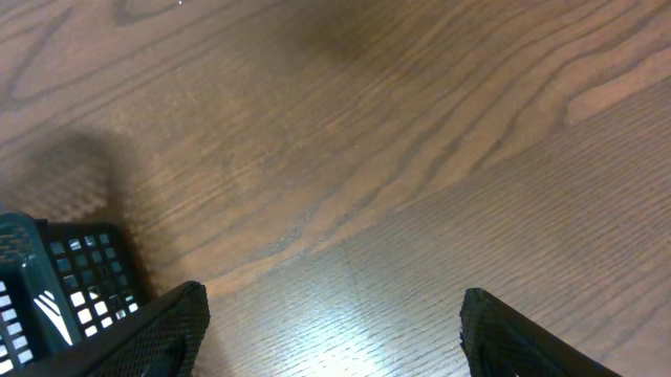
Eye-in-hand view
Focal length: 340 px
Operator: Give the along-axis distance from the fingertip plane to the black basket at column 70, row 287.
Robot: 9.9cm.
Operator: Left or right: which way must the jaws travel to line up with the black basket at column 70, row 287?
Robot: Left.
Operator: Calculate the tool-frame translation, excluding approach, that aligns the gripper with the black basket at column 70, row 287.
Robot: Left 17.1cm, down 8.0cm.
